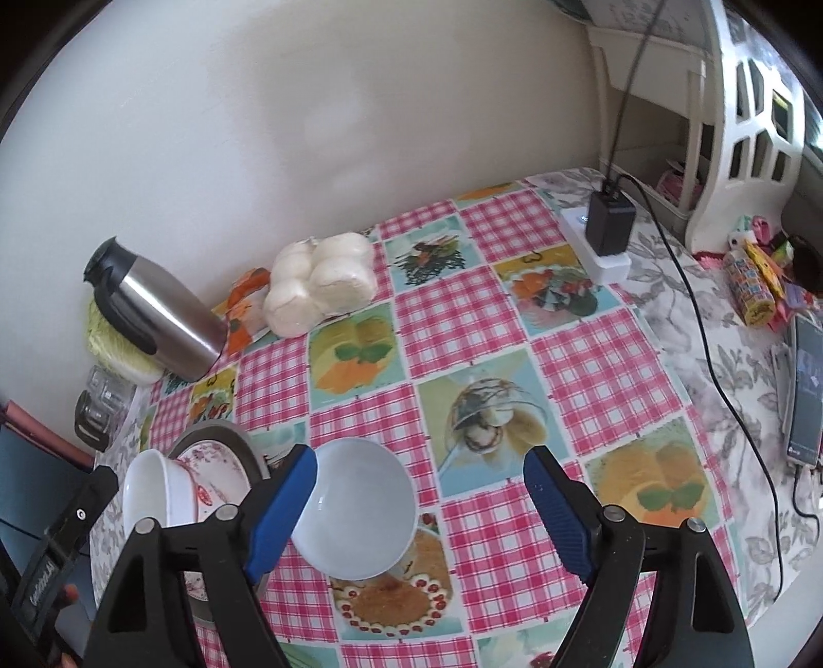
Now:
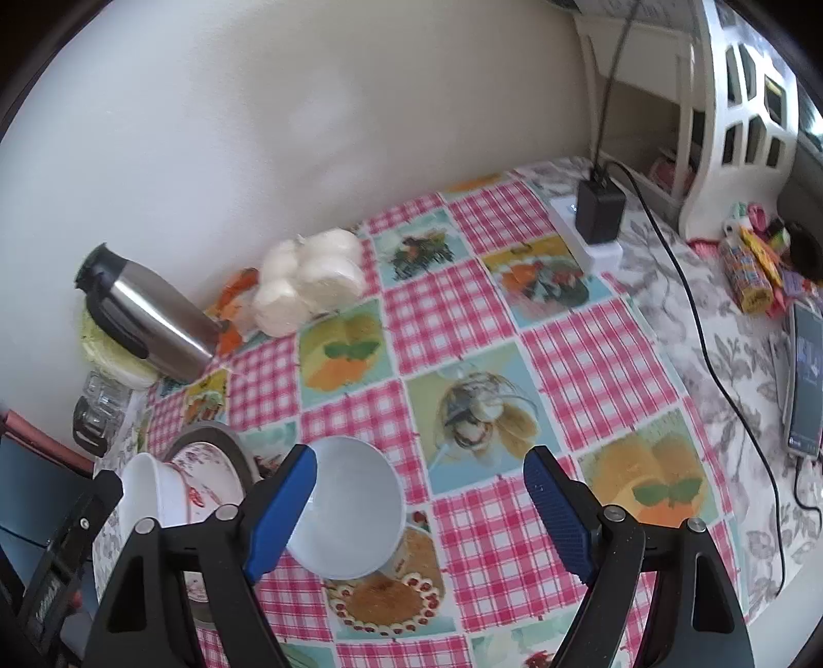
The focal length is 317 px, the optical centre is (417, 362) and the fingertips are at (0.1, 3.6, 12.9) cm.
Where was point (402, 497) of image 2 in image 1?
[414, 499]
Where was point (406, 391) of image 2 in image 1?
[417, 394]
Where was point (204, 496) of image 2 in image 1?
[212, 495]
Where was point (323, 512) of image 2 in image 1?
[332, 513]
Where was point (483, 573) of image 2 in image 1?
[491, 575]
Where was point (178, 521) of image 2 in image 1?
[183, 520]
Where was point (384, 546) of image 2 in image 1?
[395, 548]
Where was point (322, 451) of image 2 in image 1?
[332, 453]
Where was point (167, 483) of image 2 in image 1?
[175, 480]
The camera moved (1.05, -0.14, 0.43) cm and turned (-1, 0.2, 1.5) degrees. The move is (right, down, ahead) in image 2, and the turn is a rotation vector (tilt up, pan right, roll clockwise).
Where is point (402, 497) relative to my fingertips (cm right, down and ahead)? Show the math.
In image 1: (414, 499)
Lens distortion: too large to triangulate
Depth: about 20.3 cm
Right of the camera: about -1.0 cm
Down from the camera: about 9.3 cm
From the fingertips = (right, down, depth) - fingertips = (-1.0, 9.3, 20.3) - (0.1, 3.6, 12.9) = (-1.1, 5.7, 7.4) cm
Would closing now pinch that exact spot? no
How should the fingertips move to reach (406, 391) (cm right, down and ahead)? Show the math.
In image 1: (417, 394)
Lens distortion: small
Without the rotation = (417, 394) rotated by (1, -0.2, -1.5) degrees = (417, 388)
Shift in x = 417 - 406 = 11 px
Pixels from centre = 417 - 417 = 0 px
Depth = (focal length * move right - pixels from centre * move ahead) / shift = (317 * 1.05 - 0 * 0.43) / 11 = (332.85 - 0) / 11 = 332.85 / 11 = 30.3 cm
Right of the camera = (x - centre x) * depth / focal length = (406 - 417) * 30.3 / 317 = -1.1 cm
Down from the camera = (y - centre y) * depth / focal length = (391 - 362) * 30.3 / 317 = 2.8 cm
From the fingertips = (right, down, depth) - fingertips = (-1.1, 2.8, 30.3) - (0.1, 3.6, 12.9) = (-1.2, -0.8, 17.4) cm
Would closing now pinch that exact spot? no
